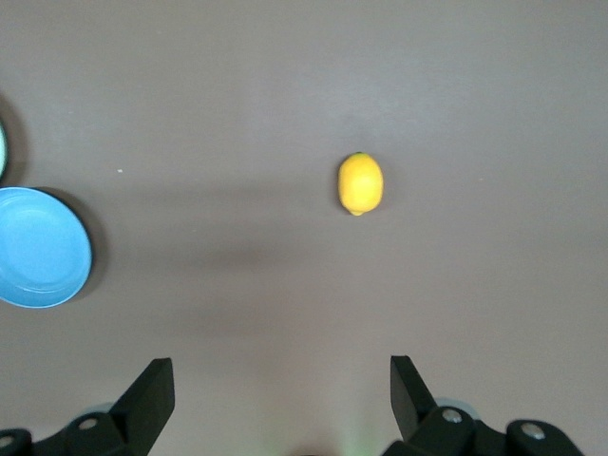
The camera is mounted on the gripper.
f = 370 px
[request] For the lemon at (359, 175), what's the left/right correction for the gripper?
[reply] right by 3.5 in
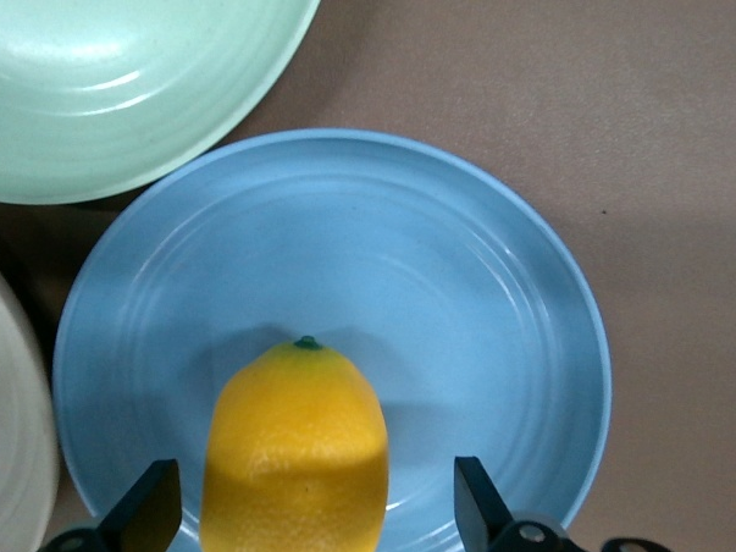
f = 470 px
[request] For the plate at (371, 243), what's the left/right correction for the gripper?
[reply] right by 0.8 in
